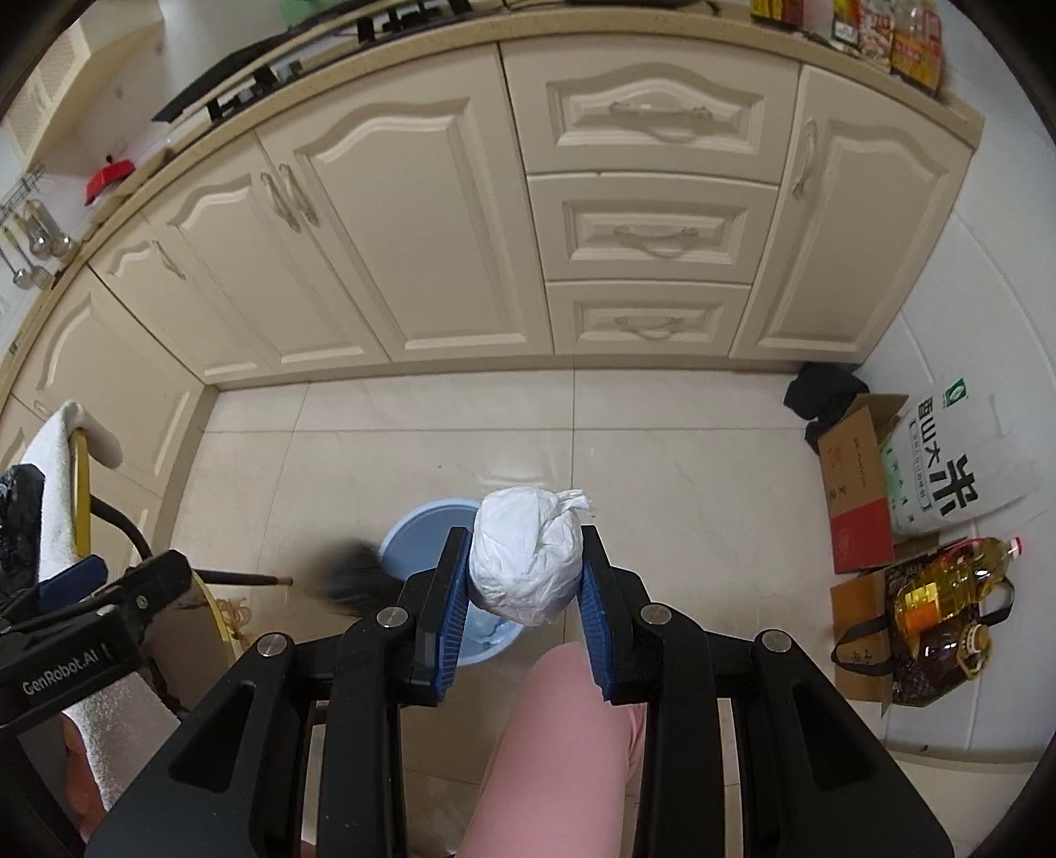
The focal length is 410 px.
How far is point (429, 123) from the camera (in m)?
0.43
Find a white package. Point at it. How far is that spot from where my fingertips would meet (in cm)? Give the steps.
Where the fingertips would meet: pixel (522, 546), depth ≈ 12.9 cm
White package: pixel (526, 555), depth ≈ 9.5 cm
Forward = object depth − fingertip depth = 9.5 − 12.9 = -3.4 cm
Right of the fingertips ≈ 0.1 cm
Down from the fingertips ≈ -0.7 cm
Straight-line distance = √(forward² + right² + down²) = √((-3.4)² + 0.1² + (-0.7)²) = 3.5 cm
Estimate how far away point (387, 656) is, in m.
0.07
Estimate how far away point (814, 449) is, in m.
0.77
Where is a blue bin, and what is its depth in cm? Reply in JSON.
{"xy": [412, 546], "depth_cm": 61.5}
